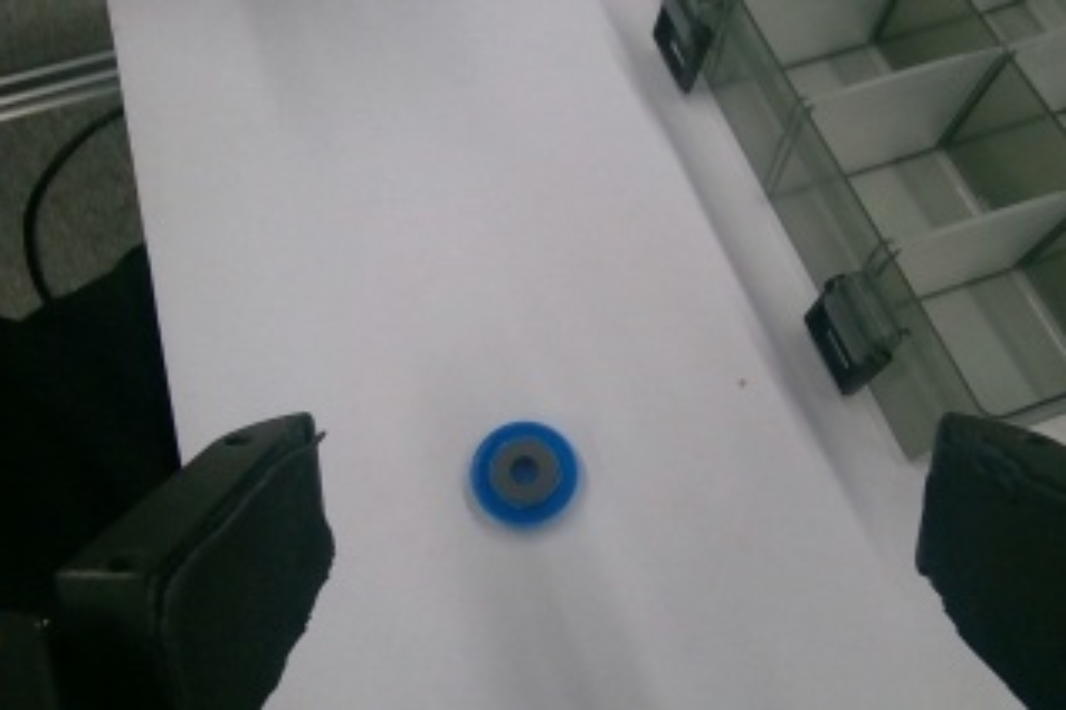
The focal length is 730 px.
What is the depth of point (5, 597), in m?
0.229
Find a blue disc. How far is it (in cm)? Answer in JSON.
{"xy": [524, 477], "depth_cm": 20.0}
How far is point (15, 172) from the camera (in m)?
1.122
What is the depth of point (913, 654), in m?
0.187
